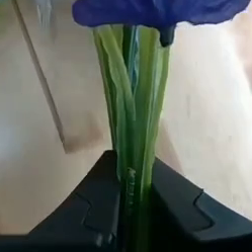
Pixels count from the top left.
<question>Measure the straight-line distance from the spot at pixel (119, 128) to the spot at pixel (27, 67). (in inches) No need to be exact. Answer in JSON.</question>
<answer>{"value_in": 2}</answer>
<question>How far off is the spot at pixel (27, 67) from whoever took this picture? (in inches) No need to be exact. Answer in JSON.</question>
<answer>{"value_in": 5}</answer>
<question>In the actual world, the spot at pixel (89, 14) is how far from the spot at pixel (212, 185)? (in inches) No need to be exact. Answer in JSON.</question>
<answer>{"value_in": 4}</answer>
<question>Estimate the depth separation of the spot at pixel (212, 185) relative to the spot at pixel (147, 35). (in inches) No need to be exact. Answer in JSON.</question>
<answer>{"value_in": 2}</answer>
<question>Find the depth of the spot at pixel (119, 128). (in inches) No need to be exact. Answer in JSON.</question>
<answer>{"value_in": 4}</answer>
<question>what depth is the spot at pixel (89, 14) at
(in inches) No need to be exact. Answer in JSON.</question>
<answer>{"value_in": 3}</answer>
